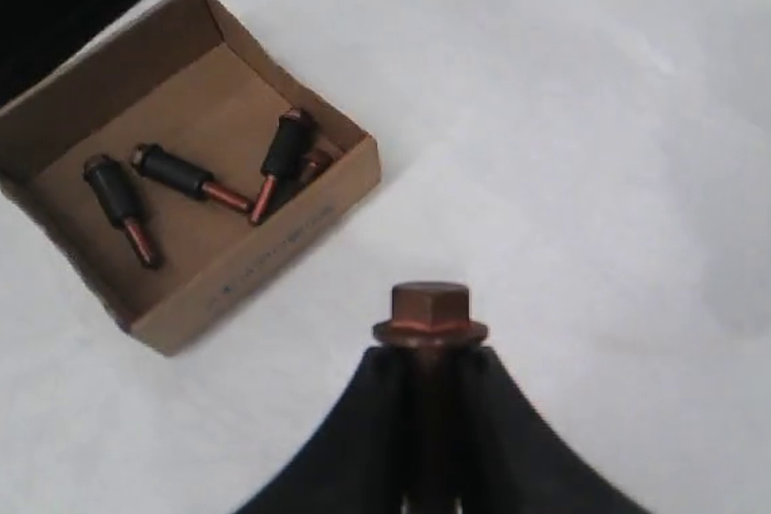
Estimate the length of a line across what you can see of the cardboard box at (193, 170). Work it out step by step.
Actual span ≈ 14.5 cm
Edges: (88, 50), (280, 270)
Span in the image = √((280 - 88)² + (270 - 50)²) = 292 px
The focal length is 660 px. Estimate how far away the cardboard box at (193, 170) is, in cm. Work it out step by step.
Distance from the camera = focal length × actual span / span in the image = 660 × 14.5 / 292 = 32.8 cm
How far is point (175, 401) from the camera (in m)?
0.33
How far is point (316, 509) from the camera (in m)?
0.07
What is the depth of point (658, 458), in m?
0.32
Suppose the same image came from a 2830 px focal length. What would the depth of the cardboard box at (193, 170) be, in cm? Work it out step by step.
Distance from the camera = focal length × actual span / span in the image = 2830 × 14.5 / 292 = 140.5 cm
